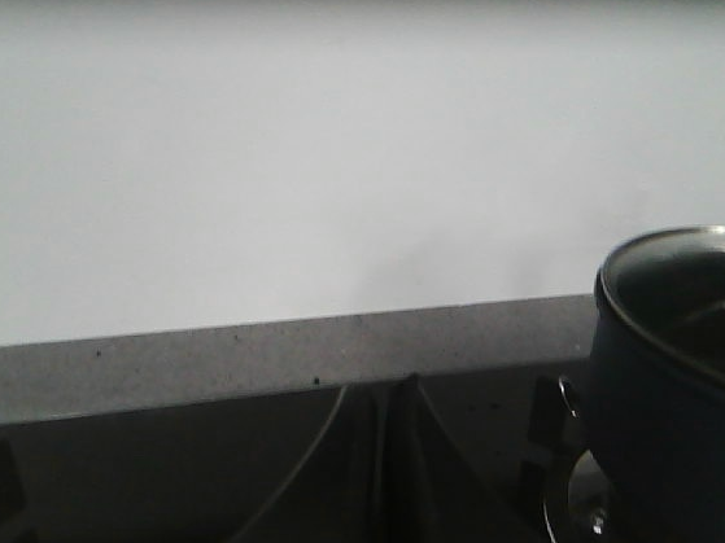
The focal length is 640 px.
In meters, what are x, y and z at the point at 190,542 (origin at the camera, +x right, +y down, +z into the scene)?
(-0.089, 0.140, 0.342)

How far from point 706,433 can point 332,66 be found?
326 mm

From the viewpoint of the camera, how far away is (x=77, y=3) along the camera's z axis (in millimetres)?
395

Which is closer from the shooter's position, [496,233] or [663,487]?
[663,487]

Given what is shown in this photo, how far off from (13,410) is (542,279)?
0.418 metres

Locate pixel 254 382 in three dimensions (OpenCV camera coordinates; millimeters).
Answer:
(-76, 78, 457)

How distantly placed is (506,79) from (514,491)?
29.0cm

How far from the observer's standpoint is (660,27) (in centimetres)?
47.7

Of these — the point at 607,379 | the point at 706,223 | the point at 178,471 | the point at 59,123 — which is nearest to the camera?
the point at 607,379

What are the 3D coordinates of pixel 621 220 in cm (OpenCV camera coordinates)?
(22.6, -4.4, 55.2)

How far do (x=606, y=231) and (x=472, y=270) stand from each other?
0.124 meters

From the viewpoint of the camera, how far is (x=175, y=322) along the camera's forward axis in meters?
0.514

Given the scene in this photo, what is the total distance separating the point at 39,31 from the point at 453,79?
0.273 meters

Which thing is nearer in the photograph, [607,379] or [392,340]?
[607,379]

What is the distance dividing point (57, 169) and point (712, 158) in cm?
51.6

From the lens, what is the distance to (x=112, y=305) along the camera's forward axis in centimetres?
49.7

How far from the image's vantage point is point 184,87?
0.431 m

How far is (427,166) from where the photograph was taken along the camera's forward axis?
495 mm

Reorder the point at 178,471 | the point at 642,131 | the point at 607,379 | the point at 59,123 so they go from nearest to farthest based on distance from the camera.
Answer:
the point at 607,379
the point at 178,471
the point at 59,123
the point at 642,131

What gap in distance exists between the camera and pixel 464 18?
1.464 ft

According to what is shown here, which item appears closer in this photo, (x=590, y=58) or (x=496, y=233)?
(x=590, y=58)

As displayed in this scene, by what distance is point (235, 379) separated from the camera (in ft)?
1.512

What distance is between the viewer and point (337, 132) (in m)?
0.468
